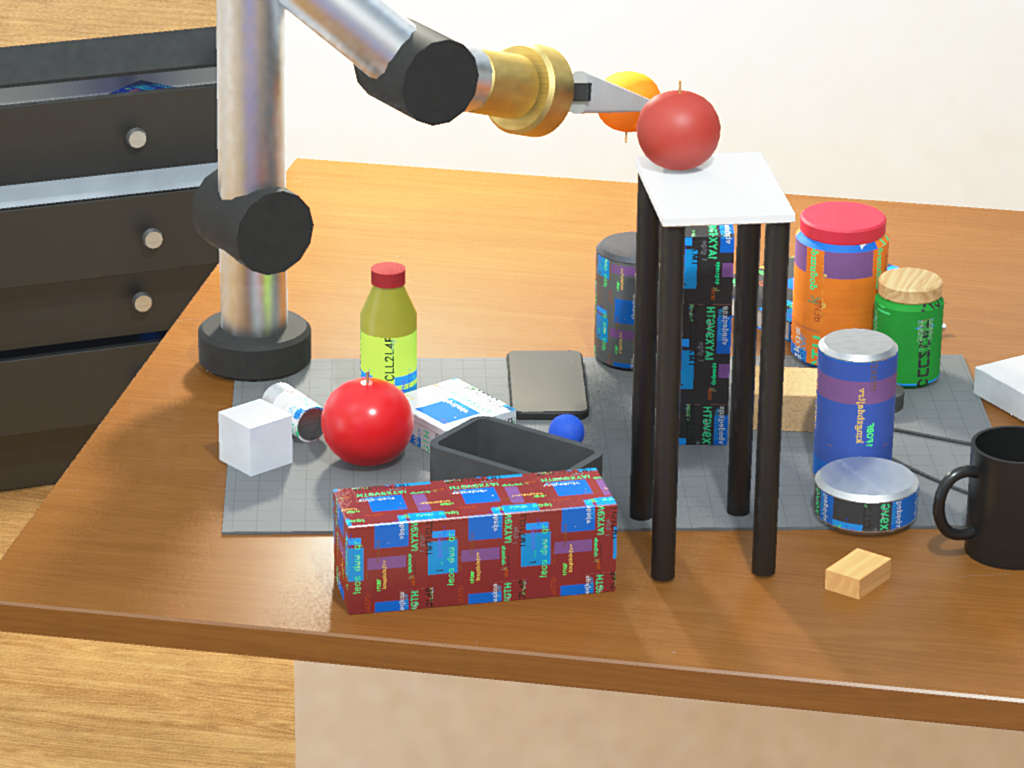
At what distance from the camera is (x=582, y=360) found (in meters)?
3.200

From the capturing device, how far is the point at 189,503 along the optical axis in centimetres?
293.8

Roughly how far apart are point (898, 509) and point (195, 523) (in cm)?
57.3

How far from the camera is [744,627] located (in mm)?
2740

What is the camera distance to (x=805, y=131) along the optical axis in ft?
11.836

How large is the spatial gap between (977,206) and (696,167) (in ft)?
2.901

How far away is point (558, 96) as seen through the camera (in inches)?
125.84

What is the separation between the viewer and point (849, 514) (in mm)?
2880

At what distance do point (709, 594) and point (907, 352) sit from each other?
447 millimetres

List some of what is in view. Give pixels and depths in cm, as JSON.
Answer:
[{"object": "mug", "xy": [990, 499], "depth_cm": 282.1}, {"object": "can", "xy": [854, 396], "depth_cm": 293.0}]

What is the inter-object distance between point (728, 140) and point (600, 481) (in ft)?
2.948

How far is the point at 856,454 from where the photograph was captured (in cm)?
295.0

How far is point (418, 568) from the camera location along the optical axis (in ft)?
9.020

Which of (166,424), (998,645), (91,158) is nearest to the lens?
(998,645)

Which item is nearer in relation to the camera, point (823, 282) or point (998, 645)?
point (998, 645)

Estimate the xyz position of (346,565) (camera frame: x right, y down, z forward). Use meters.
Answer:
(-0.128, 0.140, 2.747)

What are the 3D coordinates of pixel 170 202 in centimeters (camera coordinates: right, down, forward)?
(-46.5, -24.7, 483.2)

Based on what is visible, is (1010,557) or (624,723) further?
(624,723)
